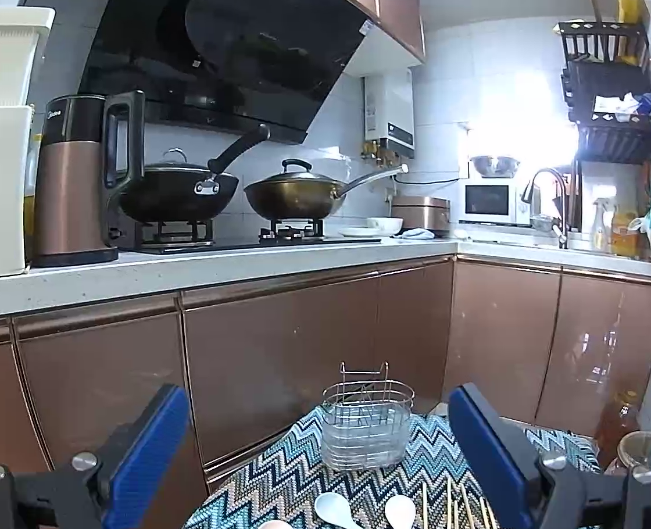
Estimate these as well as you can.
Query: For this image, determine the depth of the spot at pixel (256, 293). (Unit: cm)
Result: 63.0 cm
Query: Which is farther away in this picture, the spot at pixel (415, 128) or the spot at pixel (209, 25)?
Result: The spot at pixel (415, 128)
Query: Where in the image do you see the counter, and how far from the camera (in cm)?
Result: (150, 271), 46.3 cm
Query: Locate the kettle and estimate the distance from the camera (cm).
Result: (78, 181), 41.7 cm
